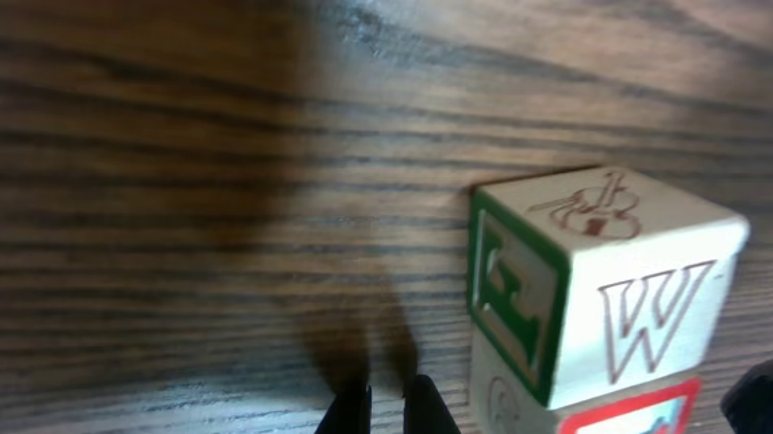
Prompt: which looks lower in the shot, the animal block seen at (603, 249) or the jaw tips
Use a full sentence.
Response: In the shot, the jaw tips appear lower than the animal block seen at (603, 249).

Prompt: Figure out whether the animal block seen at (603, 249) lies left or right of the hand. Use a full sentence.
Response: With respect to the fingers, the animal block seen at (603, 249) is located on the right.

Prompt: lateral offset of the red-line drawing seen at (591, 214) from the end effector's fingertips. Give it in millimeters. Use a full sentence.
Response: Relative to the jaws, the side-to-side position of the red-line drawing seen at (591, 214) is 33 mm right.

